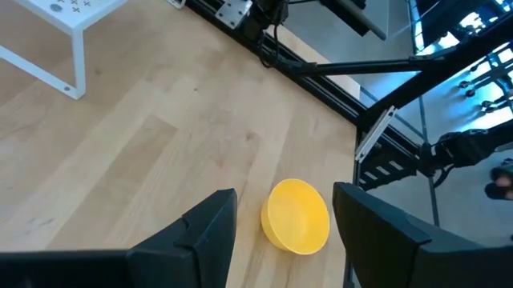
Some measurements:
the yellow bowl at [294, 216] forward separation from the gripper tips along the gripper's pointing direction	29 centimeters
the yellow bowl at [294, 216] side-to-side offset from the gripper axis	5 centimeters to the right
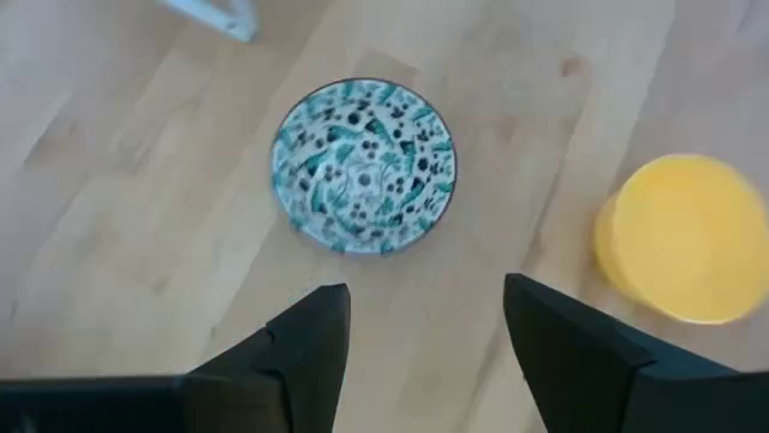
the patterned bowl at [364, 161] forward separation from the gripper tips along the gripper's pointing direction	20 centimeters
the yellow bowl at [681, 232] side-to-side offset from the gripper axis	23 centimeters to the right
